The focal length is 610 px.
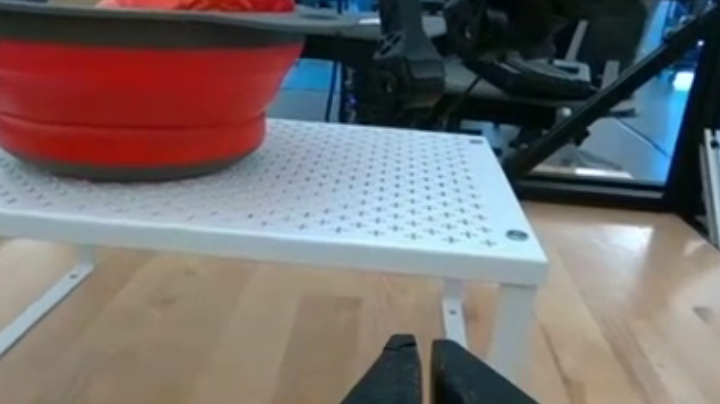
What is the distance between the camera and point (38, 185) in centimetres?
29.3

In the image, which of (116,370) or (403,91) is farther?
(403,91)

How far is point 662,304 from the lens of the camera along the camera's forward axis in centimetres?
51.1

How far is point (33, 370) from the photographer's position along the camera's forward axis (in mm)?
377

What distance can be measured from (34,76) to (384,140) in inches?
8.69

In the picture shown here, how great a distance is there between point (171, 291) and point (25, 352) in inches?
4.57

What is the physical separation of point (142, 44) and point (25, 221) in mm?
91

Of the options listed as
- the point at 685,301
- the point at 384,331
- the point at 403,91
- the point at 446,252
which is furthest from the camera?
the point at 403,91

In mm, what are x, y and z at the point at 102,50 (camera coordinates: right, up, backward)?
(-103, 61, -251)

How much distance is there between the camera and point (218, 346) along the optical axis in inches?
16.38

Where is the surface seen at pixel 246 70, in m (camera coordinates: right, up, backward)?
(-0.052, 0.060, -0.288)

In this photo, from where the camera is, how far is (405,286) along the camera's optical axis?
0.516 meters

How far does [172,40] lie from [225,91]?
0.038 meters

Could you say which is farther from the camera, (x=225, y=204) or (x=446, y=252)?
(x=225, y=204)

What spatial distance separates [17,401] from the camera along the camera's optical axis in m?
0.349

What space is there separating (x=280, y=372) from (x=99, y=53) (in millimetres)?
228

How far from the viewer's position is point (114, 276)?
49.9 cm

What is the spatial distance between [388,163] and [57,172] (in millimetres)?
178

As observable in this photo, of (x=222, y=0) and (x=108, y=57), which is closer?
(x=108, y=57)

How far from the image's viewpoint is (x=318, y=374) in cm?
39.2

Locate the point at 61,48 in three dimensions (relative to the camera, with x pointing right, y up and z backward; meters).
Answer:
(-0.119, 0.061, -0.249)

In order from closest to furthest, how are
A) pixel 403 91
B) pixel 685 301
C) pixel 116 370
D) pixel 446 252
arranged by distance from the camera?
pixel 446 252, pixel 116 370, pixel 685 301, pixel 403 91

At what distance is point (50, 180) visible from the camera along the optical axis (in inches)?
11.90
